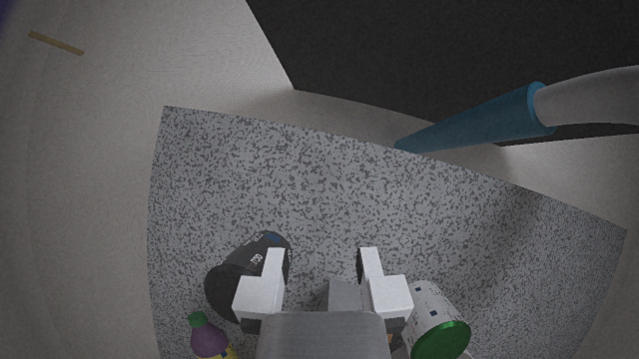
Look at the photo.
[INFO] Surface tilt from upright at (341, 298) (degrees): 0°
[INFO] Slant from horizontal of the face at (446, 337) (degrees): 0°
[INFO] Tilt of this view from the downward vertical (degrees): 5°
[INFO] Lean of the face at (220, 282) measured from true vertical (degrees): 90°
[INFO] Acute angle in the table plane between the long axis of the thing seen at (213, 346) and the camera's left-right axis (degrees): 77°
